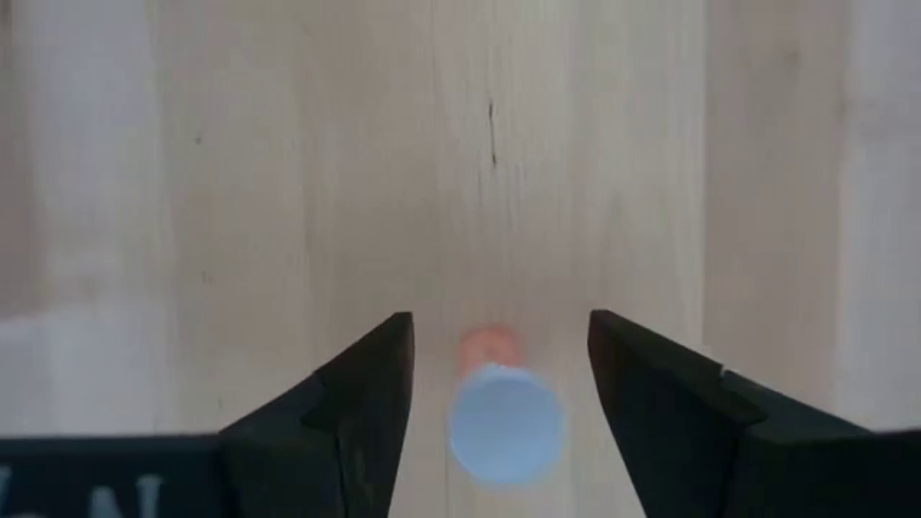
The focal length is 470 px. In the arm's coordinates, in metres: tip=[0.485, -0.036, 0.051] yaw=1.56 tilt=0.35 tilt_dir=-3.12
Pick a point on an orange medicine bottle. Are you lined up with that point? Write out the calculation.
Orange medicine bottle: at (500, 419)
Where the gripper would land: (494, 304)
Gap right in the image ≈ -0.002 m
Gap up in the image ≈ -0.020 m
Image right, in the arm's axes = (cos(yaw), sin(yaw)) = (cos(1.56), sin(1.56)) = (0.011, 1.000)
Image up, in the arm's axes = (-sin(yaw), cos(yaw)) = (-1.000, 0.011)
Move = gap right × image right + gap up × image up = -0.002 × (0.011, 1.000) + (-0.020) × (-1.000, 0.011) = (0.020, -0.002) m
Target = tip + move = (0.485, -0.036) + (0.020, -0.002) = (0.505, -0.038) m
Distance to move = √(0.020² + (-0.002)²) = 0.02010 m
Lined up (within 0.02 m)? 0.02010 ≥ 0.02, so no
